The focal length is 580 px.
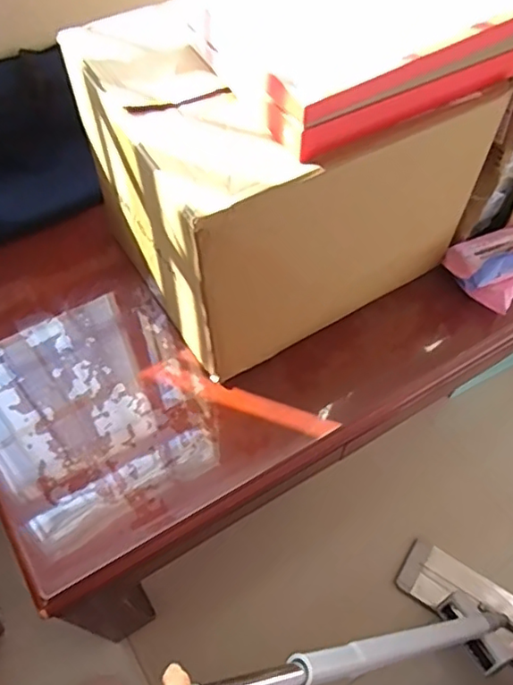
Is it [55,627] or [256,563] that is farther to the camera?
[256,563]

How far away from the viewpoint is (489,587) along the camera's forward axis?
1.225m

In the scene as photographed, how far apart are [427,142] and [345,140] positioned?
0.133 metres

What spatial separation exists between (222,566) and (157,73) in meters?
1.348

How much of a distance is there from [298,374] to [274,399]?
0.052 meters

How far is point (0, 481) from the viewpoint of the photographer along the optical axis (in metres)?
0.788

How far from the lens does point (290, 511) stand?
1635 mm

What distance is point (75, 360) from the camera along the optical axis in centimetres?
89.1

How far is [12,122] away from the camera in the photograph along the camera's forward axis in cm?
92.2

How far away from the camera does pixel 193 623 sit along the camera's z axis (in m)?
1.604

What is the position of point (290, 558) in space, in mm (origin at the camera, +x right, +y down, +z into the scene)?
(93, 598, 1591)

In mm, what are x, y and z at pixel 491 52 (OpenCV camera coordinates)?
(270, -332, 665)

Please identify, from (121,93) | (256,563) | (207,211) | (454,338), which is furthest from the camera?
(256,563)

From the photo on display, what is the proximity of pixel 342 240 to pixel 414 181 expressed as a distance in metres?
0.117

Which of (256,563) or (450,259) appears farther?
(256,563)

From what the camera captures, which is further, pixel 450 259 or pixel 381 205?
pixel 450 259

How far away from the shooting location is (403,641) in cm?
76.3

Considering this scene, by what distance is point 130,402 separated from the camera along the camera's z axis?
0.854 meters

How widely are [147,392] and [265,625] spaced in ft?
3.170

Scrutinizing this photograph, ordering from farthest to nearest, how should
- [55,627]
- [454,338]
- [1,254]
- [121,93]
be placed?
[55,627] → [1,254] → [454,338] → [121,93]

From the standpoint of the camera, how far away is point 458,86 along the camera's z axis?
678mm

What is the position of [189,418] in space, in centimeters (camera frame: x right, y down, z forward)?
(-9.5, 10.9, 84.4)

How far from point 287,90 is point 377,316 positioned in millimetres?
427
